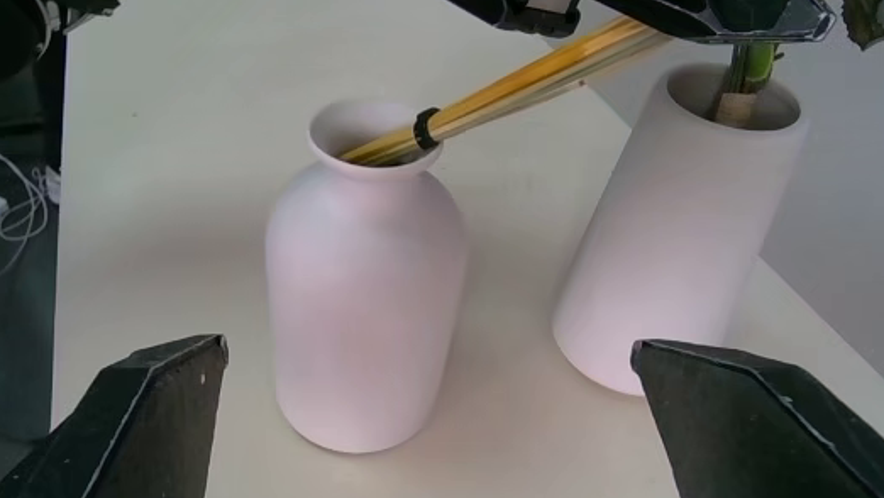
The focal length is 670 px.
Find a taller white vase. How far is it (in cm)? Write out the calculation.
Pixel: (671, 226)
Edges: (601, 196), (754, 261)
Apparent size = sqrt((754 - 601)^2 + (261 - 196)^2) = 166 px
True size ≈ 7.0 cm
Distance = focal length * true size / apparent size = 670 * 7.0 / 166 = 28.3 cm
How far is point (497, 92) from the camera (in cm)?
19.6
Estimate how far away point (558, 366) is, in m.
0.340
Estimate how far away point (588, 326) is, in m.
0.309
